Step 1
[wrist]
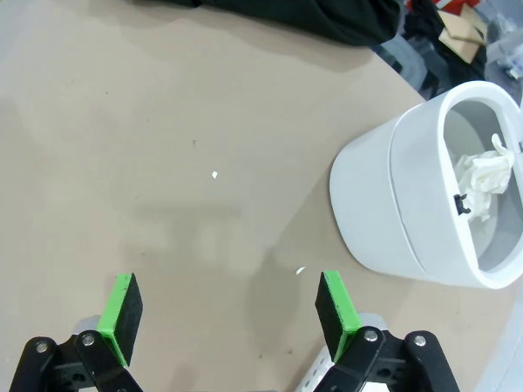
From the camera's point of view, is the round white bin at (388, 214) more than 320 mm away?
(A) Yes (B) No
B
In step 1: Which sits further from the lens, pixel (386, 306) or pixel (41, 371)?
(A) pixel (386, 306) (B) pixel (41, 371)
A
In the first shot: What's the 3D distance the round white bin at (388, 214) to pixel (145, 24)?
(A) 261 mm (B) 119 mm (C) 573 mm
A
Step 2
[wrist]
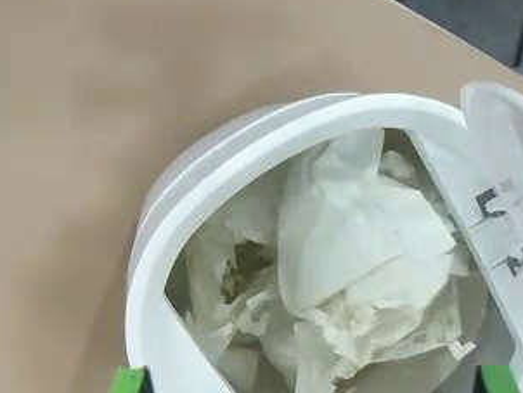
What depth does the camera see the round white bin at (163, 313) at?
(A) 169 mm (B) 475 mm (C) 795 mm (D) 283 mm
A
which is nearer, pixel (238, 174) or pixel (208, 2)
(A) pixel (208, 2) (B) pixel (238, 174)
B
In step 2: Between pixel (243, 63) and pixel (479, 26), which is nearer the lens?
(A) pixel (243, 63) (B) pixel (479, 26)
A
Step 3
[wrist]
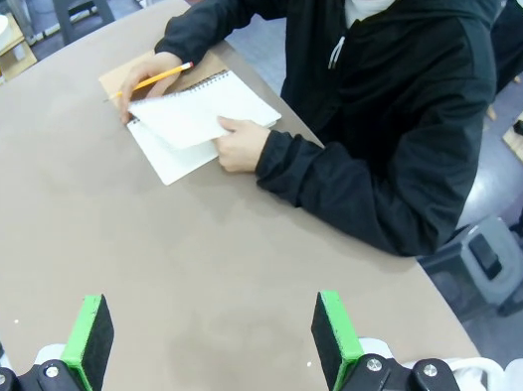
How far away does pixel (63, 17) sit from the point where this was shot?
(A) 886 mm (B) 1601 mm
B
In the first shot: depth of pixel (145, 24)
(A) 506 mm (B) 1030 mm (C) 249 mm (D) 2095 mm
C
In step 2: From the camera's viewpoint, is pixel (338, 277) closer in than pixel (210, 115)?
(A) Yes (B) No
A
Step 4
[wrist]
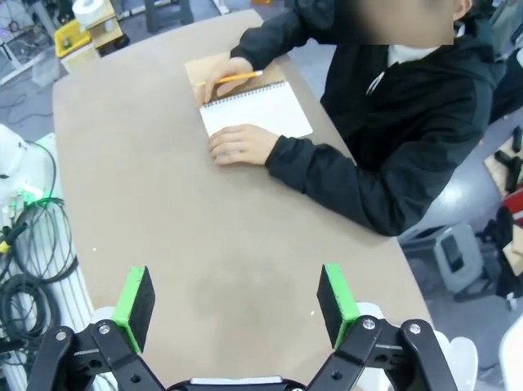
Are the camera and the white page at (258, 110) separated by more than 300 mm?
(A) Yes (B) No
A
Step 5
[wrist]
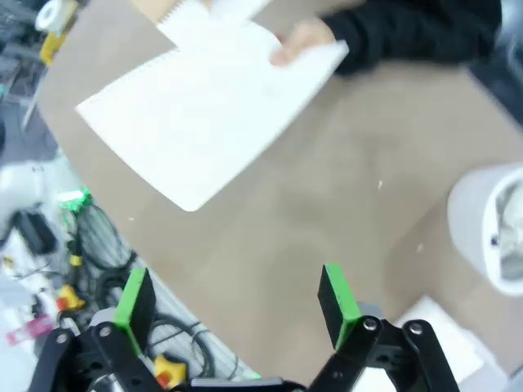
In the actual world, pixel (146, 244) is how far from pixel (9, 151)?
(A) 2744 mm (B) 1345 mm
A
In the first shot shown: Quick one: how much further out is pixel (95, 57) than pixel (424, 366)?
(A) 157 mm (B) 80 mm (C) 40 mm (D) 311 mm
A
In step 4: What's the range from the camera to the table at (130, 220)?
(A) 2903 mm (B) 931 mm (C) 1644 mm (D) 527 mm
D
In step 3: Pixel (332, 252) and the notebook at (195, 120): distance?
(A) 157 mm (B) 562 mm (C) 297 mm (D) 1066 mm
C
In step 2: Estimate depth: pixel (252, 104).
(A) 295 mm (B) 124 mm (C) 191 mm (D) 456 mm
A
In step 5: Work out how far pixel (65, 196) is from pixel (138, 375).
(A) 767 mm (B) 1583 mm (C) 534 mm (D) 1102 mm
A
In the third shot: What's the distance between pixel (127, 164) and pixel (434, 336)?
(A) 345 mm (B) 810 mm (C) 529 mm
C
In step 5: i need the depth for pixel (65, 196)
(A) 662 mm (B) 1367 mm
A
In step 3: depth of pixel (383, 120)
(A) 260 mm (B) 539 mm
B
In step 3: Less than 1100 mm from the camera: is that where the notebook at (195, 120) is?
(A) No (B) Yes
B
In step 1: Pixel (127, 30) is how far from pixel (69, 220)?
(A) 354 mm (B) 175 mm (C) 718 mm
B
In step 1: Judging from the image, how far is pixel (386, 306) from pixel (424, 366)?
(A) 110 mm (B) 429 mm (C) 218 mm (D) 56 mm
C
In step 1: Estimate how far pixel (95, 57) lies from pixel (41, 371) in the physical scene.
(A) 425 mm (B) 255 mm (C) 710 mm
B
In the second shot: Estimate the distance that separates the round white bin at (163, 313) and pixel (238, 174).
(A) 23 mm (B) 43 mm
B
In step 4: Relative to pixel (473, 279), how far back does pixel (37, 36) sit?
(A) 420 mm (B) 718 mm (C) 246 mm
B
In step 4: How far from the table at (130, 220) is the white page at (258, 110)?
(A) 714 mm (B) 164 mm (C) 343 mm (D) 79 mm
C
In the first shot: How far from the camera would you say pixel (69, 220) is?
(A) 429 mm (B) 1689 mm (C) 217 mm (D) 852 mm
C
